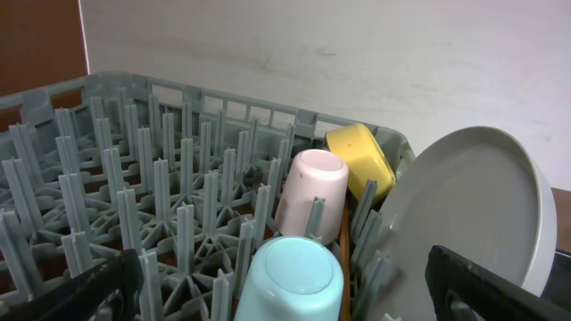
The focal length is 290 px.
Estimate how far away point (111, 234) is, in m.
0.292
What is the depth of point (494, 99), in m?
0.539
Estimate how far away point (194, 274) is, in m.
0.269
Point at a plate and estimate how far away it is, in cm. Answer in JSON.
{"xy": [472, 214], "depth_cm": 21.7}
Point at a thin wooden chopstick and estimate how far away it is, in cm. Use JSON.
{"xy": [343, 245], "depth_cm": 31.8}
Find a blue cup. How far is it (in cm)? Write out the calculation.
Position in the image: (294, 276)
Endpoints: (246, 278), (343, 278)
Size in the image = 343 − 246 = 97 px
True size ≈ 5.6 cm
Depth = focal length × true size / size in the image = 290 × 5.6 / 97 = 16.7 cm
